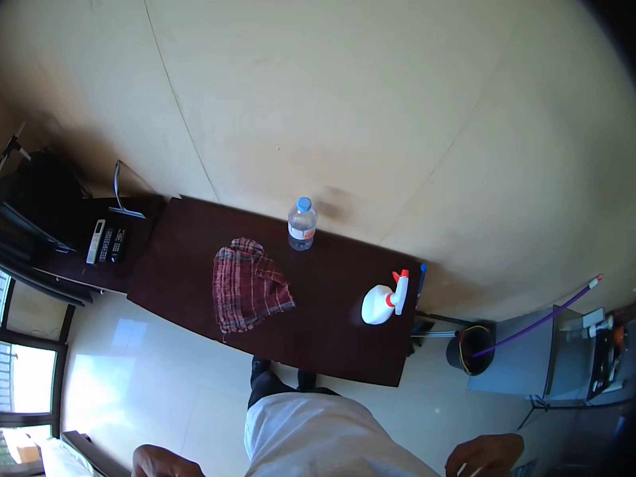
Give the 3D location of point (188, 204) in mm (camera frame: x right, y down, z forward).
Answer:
(-459, -125, 781)

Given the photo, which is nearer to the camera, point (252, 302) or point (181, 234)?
point (252, 302)

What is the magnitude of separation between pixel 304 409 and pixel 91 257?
3.054ft

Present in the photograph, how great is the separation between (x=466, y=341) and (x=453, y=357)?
0.485ft

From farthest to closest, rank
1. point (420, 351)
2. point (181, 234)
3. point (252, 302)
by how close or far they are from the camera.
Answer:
point (420, 351) → point (181, 234) → point (252, 302)

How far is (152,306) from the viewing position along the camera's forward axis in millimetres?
597

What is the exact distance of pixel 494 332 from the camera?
1.169 meters

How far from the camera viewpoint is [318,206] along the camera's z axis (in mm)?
650

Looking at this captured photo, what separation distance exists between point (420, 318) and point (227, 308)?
4.018 ft

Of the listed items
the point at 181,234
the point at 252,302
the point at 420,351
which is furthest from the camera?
the point at 420,351

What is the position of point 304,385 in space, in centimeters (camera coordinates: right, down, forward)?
(-5.5, 79.1, 114.8)

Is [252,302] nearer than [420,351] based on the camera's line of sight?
Yes

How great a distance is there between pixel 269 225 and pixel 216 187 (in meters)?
0.224

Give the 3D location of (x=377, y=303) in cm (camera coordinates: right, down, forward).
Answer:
(14.5, 15.2, 56.0)

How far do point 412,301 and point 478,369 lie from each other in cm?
109.1

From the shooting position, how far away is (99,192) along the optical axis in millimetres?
790

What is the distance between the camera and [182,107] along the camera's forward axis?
0.407 meters

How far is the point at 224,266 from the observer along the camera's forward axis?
2.210 ft

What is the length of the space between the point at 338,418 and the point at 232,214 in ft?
2.264

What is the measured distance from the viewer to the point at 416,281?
28.55 inches

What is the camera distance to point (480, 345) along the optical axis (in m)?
1.180

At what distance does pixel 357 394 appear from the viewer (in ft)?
3.702
